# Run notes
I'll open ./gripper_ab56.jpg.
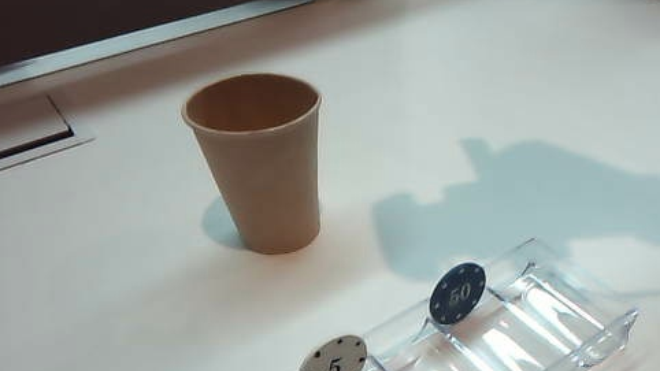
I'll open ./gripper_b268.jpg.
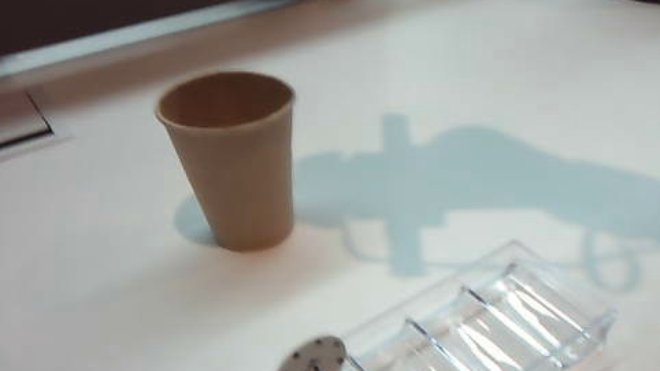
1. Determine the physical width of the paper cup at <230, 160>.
~0.061 m
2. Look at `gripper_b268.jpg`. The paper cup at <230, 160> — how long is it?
~0.107 m
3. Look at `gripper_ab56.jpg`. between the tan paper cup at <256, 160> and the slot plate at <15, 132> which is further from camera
the slot plate
